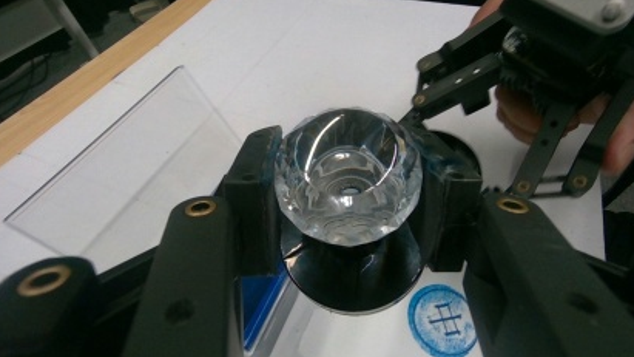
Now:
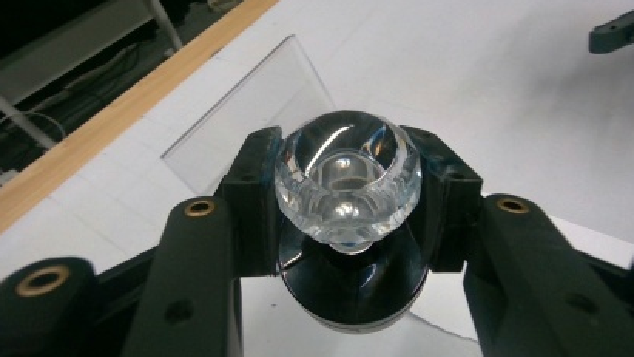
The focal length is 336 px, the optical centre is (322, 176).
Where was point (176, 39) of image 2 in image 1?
[93, 51]
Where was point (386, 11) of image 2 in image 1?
[300, 32]
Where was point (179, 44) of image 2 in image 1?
[97, 56]
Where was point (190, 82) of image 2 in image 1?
[83, 111]
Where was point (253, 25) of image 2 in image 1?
[160, 45]
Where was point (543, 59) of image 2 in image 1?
hidden
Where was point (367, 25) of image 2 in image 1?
[281, 47]
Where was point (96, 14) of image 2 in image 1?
out of view
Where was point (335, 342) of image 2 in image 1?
out of view
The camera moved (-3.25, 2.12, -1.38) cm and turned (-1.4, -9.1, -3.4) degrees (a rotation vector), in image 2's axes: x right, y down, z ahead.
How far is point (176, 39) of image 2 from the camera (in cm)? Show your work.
In image 1: (93, 51)
Lens distortion: small
Corrected for the turn = (93, 51) rotated by (1.4, 9.1, 3.4) degrees = (170, 42)
Parallax in x = 170 − 176 = -6 px, too small to triangulate
Depth by eye ≈ 168.1 cm
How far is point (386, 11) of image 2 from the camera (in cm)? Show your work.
In image 1: (300, 32)
Lens distortion: small
Corrected for the turn = (300, 32) rotated by (1.4, 9.1, 3.4) degrees = (362, 22)
Parallax in x = 362 − 386 = -24 px
Pixels from centre = 362 − 322 = 40 px
Depth = (focal length × move right − pixels from centre × move ahead) / parallax = (336 × (-3.25) − 40 × (-1.38)) / (-24) = (-1092 − (-55.2)) / (-24) = -1036.8 / (-24) = 43.2 cm
